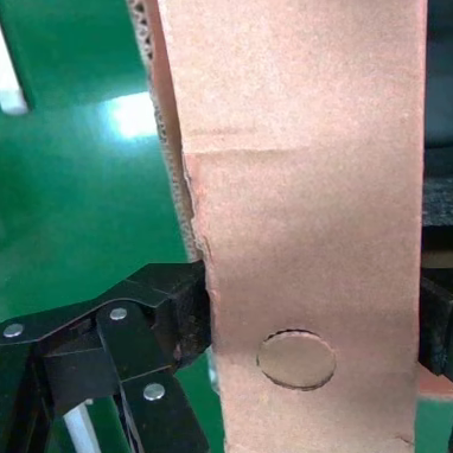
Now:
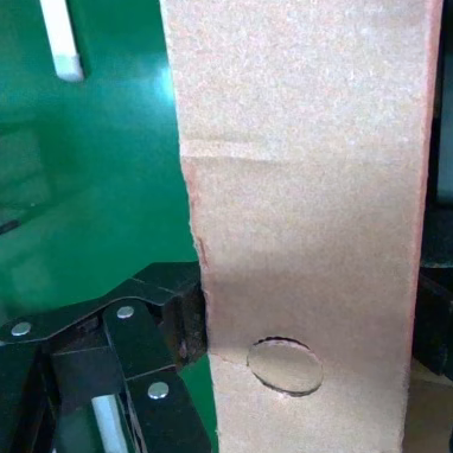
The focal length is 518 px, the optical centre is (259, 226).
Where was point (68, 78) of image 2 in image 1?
[13, 112]
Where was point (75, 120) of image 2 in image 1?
[24, 152]
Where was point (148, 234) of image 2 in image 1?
[107, 255]
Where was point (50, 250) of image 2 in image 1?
[11, 285]
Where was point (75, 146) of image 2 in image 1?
[26, 178]
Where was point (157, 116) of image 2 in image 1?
[105, 142]
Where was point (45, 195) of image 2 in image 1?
[1, 230]
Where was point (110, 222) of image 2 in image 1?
[68, 248]
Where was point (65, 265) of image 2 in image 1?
[27, 297]
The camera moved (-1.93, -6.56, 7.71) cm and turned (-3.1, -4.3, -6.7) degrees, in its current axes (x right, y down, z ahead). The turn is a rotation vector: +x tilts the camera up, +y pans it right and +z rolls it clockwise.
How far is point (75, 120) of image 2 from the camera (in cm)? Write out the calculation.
Same point in image 1: (24, 152)
Lens distortion: small
Corrected for the turn = (24, 152) rotated by (3.1, 4.3, 6.7) degrees = (79, 102)
Shift in y = 102 - 120 = -18 px
Pixels from centre = 102 - 226 = -124 px
Depth = (focal length × move down - pixels from centre × move ahead) / shift = (518 × (-6.56) - (-124) × 7.71) / (-18) = (-3398.08 - (-956.04)) / (-18) = -2442.04 / (-18) = 135.7 cm
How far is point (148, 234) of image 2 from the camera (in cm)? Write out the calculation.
Same point in image 1: (107, 255)
Lens distortion: small
Corrected for the turn = (107, 255) rotated by (3.1, 4.3, 6.7) degrees = (148, 211)
Shift in y = 211 - 234 = -23 px
Pixels from centre = 211 - 226 = -15 px
Depth = (focal length × move down - pixels from centre × move ahead) / shift = (518 × (-6.56) - (-15) × 7.71) / (-23) = (-3398.08 - (-115.65)) / (-23) = -3282.43 / (-23) = 142.7 cm
